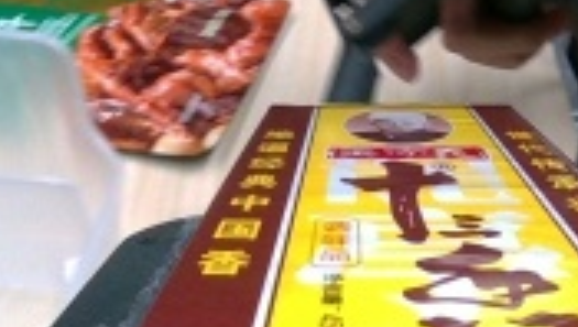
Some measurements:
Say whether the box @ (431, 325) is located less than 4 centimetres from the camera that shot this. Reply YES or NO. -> NO
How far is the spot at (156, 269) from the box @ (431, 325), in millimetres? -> ~34 millimetres
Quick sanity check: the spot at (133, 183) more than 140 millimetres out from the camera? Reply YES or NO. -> YES
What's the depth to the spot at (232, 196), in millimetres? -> Close to 119 millimetres.
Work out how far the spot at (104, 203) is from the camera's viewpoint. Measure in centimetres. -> 26 centimetres.
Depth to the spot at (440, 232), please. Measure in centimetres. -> Roughly 9 centimetres.
